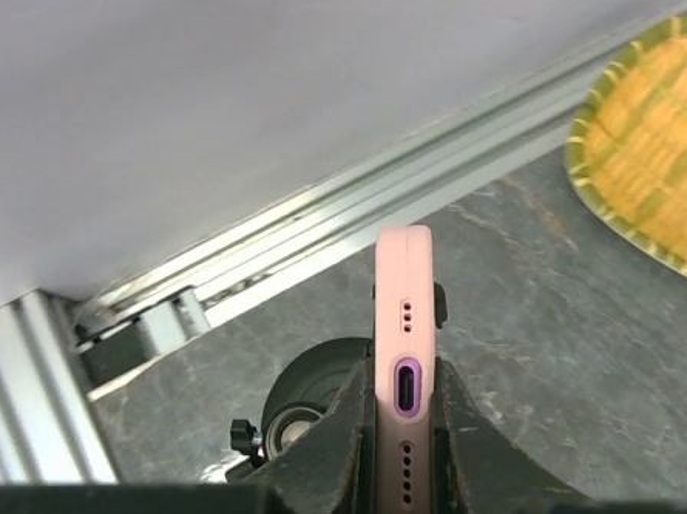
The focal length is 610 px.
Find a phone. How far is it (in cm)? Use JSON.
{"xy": [403, 355], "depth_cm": 12.2}
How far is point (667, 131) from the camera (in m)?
0.413
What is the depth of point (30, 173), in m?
0.295
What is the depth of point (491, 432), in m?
0.100
